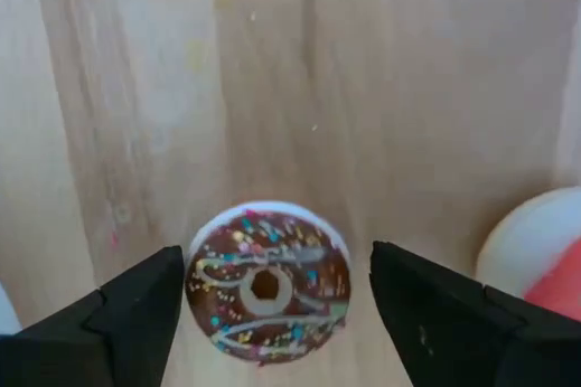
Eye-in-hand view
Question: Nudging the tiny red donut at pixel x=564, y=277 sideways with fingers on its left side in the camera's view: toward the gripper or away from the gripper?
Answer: Away from the gripper.

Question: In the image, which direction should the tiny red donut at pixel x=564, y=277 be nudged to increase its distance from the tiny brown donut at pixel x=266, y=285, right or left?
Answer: Right.

